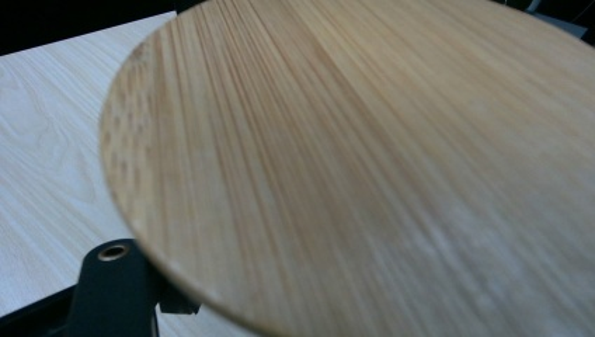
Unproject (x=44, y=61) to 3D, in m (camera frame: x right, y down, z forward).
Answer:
(-0.317, -0.136, 0.380)

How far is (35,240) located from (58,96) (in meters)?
0.191

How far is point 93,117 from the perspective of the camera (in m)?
0.318

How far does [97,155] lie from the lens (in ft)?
0.929

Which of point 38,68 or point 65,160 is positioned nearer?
point 65,160

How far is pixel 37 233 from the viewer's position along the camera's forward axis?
228 mm

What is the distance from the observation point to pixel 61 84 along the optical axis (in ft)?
1.155

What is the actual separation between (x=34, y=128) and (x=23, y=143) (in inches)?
0.87

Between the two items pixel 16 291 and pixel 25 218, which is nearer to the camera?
pixel 16 291

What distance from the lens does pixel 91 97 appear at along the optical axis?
34.0 centimetres

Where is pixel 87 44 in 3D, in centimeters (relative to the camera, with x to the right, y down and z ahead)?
(-28.5, -17.1, 41.3)

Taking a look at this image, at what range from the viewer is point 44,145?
0.288 m

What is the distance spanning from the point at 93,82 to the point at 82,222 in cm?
20.5

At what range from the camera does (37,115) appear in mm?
316

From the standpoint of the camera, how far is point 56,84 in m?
0.352

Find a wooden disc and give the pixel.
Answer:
(365, 169)

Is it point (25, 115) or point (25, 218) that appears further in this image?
point (25, 115)

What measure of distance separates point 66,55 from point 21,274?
12.12 inches
